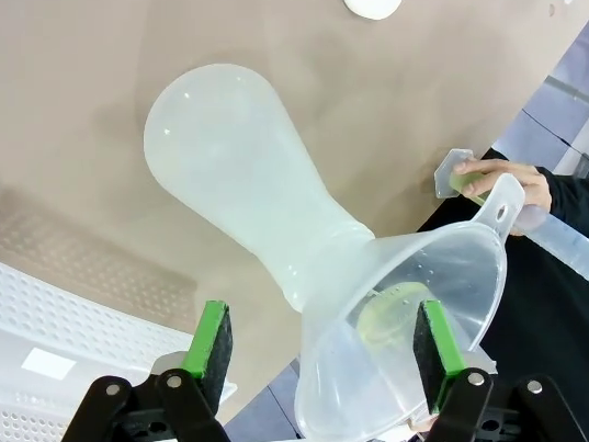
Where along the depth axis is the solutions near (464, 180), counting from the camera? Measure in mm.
Approx. 400 millimetres.
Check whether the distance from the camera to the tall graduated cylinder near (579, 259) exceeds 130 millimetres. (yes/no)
Yes.
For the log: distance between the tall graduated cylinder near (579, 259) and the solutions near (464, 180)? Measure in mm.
Approx. 150 millimetres.
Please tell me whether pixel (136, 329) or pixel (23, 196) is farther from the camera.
Pixel (136, 329).
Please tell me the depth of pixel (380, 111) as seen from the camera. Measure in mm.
Approx. 359 millimetres.
